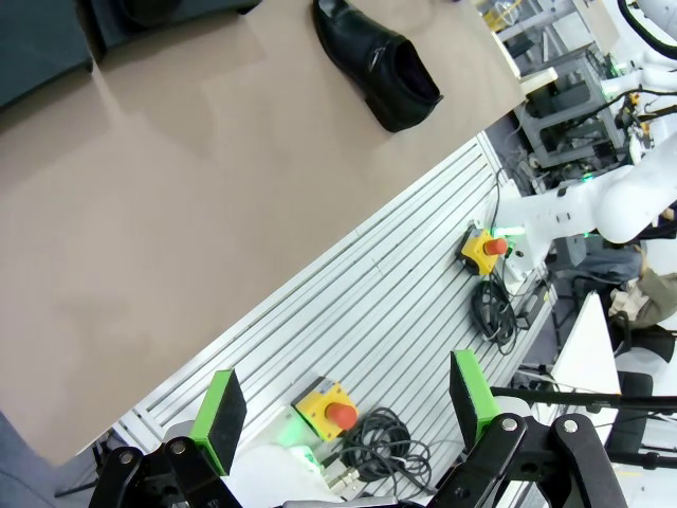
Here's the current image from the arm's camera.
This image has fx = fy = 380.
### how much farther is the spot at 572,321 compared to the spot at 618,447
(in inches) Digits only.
56.6

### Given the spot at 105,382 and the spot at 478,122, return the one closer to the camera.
spot at 105,382

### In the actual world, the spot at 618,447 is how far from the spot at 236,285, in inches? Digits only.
67.1

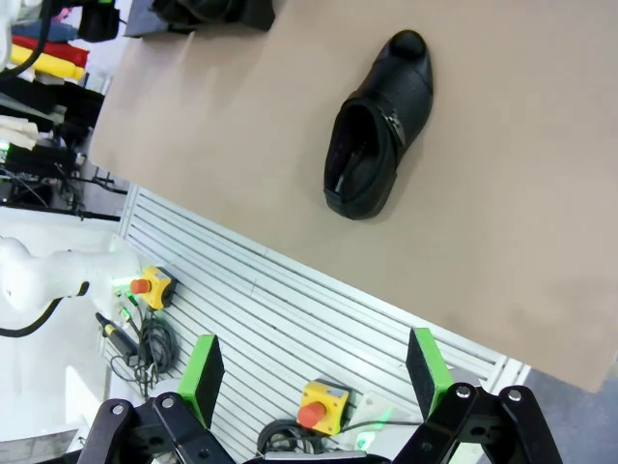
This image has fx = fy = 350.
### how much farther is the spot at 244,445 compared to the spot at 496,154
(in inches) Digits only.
12.5

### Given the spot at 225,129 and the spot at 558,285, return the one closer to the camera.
spot at 558,285

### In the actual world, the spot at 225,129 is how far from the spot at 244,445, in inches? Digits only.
26.6

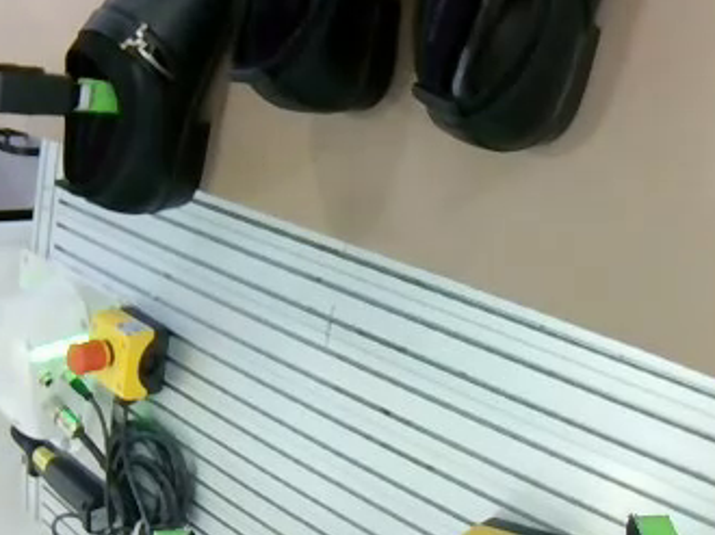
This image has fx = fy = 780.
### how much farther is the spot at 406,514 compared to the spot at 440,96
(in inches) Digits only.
12.3

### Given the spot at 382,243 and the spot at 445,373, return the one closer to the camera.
spot at 382,243

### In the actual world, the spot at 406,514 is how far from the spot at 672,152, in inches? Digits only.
16.8

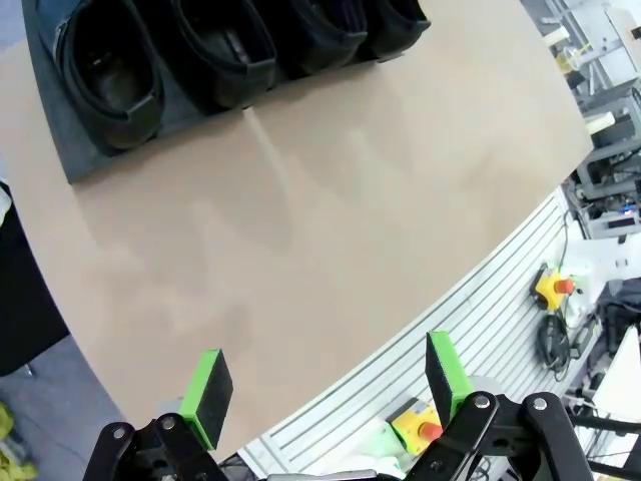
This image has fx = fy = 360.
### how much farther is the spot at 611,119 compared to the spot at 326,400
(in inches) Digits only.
17.4

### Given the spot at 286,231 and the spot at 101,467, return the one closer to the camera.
spot at 101,467

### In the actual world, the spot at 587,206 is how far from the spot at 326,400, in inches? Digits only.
107.2

